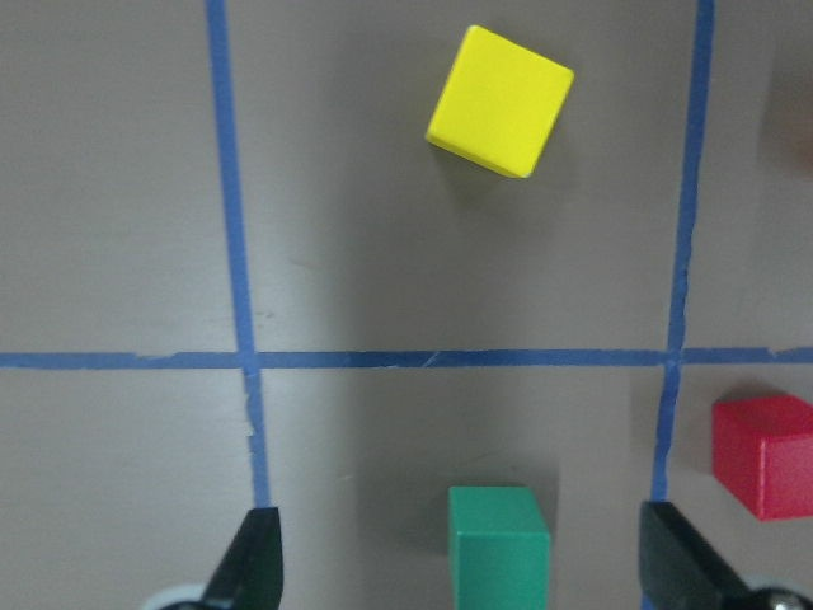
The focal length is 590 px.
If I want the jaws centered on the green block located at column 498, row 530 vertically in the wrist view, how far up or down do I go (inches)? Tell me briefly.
Around 3.0 inches down, I think.

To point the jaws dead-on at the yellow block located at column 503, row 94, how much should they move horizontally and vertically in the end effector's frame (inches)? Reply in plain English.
1.1 inches right and 5.5 inches up to line up with the yellow block located at column 503, row 94.

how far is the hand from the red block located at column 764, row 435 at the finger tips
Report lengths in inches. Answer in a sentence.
I'd put it at 8.8 inches.

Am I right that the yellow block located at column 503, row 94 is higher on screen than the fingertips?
Yes.

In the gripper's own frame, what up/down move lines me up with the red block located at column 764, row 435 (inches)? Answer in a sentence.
The up/down move of the end effector in its own frame that lines it up with the red block located at column 764, row 435 is 1.0 inches down.

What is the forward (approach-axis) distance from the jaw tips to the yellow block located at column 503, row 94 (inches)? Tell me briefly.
Approximately 4.5 inches.

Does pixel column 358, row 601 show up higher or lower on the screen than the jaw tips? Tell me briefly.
Pixel column 358, row 601 is lower in the image.

